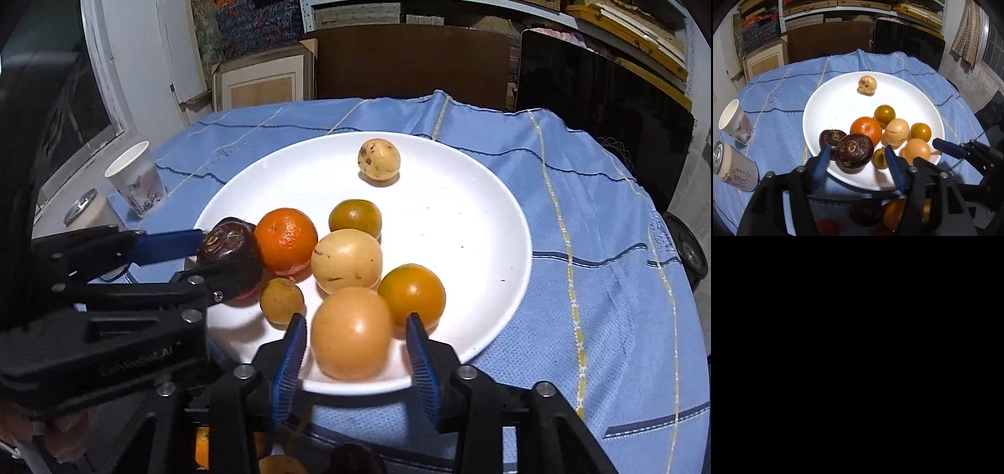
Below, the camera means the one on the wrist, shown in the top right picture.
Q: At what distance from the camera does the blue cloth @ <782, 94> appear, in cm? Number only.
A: 25.2
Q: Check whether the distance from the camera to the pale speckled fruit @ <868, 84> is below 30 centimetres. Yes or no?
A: Yes
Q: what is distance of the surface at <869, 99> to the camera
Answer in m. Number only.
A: 0.238
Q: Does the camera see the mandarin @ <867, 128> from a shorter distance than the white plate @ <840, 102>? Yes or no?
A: Yes
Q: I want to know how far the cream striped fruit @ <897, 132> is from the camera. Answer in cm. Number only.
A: 14.7
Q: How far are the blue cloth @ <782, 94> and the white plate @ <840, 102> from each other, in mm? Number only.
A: 176
